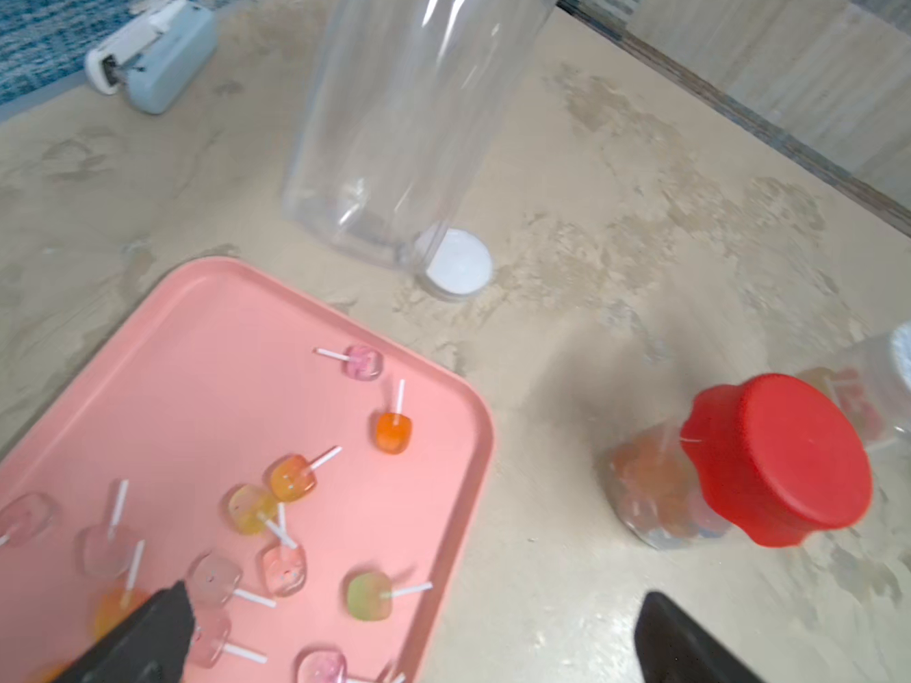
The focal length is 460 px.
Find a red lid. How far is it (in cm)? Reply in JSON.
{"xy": [771, 443], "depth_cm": 18.9}
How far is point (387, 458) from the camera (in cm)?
26.1
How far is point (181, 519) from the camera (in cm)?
22.9
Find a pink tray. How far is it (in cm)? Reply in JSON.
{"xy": [205, 392], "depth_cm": 26.0}
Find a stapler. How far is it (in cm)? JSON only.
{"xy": [155, 53], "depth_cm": 33.7}
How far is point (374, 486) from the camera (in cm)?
25.4
